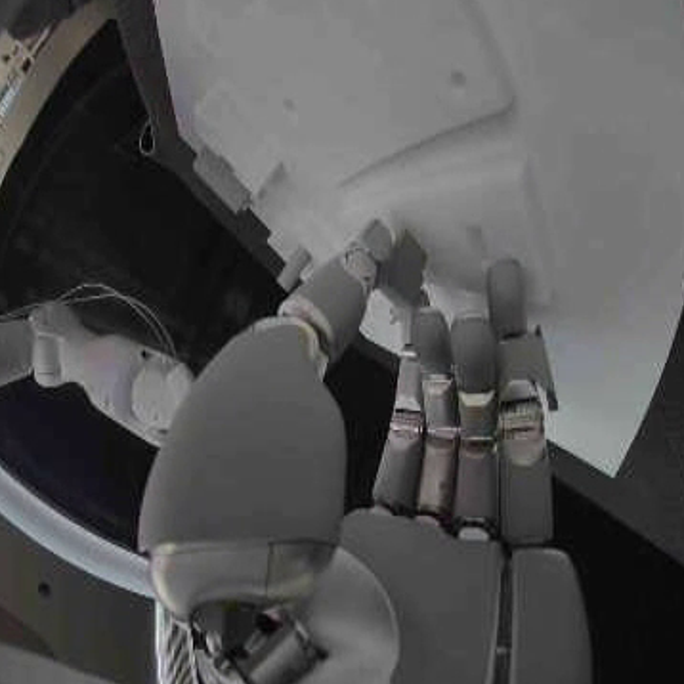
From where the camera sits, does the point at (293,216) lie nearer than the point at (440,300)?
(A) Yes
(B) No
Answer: B
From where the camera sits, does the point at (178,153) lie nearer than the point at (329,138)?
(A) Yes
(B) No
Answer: B
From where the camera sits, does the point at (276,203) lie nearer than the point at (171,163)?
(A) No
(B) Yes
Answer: B
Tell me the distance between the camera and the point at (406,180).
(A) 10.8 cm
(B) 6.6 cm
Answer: A
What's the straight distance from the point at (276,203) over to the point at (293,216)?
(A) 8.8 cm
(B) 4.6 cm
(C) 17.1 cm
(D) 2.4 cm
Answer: D
